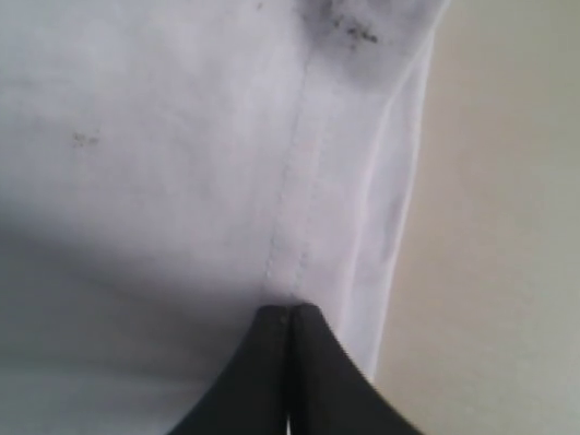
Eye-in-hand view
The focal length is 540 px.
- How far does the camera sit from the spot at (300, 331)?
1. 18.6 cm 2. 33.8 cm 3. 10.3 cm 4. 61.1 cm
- 3.
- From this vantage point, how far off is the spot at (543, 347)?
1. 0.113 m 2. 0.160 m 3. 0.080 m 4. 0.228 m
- 1.
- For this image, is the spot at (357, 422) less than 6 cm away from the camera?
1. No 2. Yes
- 1.
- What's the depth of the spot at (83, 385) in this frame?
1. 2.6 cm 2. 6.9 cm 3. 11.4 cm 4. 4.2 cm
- 3.
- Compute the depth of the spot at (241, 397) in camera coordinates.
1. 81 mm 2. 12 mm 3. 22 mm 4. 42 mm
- 1.
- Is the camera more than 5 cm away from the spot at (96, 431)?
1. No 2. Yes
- 2.
